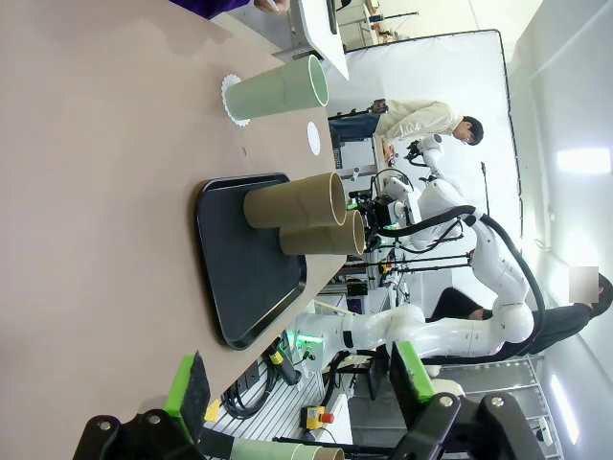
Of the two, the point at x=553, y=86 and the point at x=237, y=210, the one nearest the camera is the point at x=237, y=210.
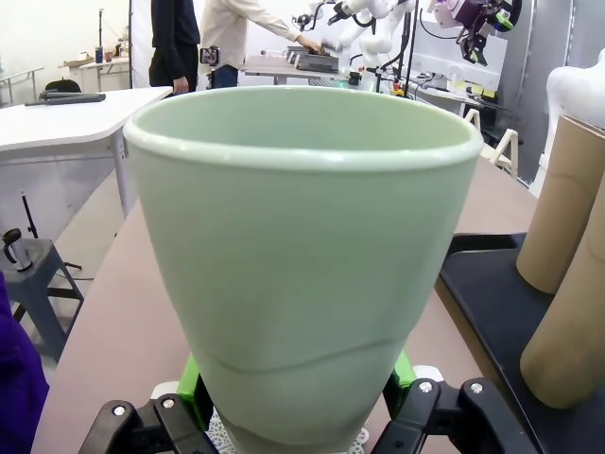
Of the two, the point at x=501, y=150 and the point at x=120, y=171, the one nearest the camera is the point at x=120, y=171.
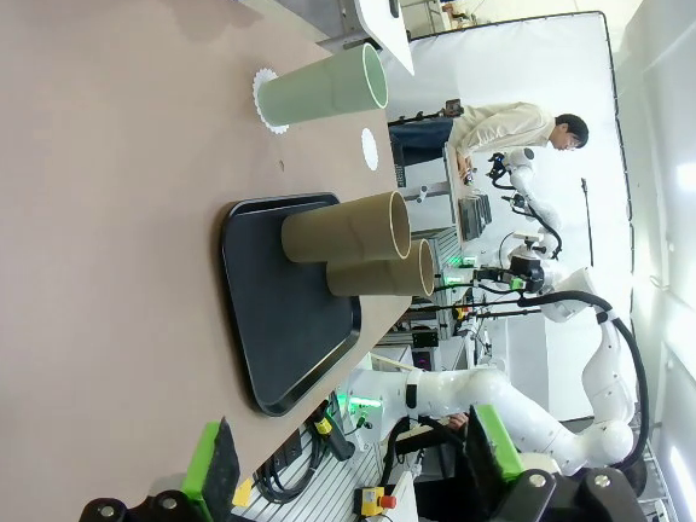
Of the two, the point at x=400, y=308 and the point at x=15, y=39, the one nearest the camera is the point at x=15, y=39.
